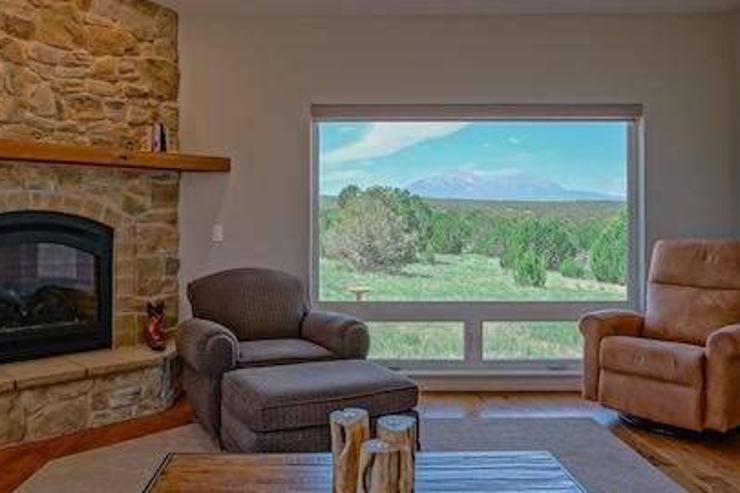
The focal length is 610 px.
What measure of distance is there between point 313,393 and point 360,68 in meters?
2.60

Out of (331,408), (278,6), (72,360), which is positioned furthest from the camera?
(278,6)

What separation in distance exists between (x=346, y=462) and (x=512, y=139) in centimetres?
346

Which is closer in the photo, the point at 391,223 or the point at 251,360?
the point at 251,360

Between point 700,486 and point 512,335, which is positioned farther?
point 512,335

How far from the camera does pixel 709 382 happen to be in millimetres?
3502

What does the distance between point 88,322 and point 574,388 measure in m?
3.47

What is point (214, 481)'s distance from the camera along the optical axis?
1808 millimetres

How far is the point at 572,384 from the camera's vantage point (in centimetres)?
464

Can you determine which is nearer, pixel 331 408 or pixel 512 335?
pixel 331 408

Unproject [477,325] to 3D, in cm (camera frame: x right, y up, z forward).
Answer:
(77, -58, 462)

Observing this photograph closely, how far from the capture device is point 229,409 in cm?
297

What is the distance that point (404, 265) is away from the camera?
463 cm

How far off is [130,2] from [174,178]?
1255 millimetres

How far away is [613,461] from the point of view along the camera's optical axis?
3.28 m

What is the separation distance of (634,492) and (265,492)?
191 cm

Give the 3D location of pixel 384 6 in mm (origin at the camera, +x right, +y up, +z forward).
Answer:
(92, 1726, 4347)

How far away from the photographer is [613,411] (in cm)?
417

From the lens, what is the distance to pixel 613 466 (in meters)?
3.20

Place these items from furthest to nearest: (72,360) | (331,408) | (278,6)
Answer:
(278,6) → (72,360) → (331,408)

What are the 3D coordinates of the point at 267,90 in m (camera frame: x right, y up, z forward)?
(-0.77, 1.16, 4.40)

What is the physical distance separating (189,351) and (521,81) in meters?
3.04

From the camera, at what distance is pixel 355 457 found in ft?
5.72
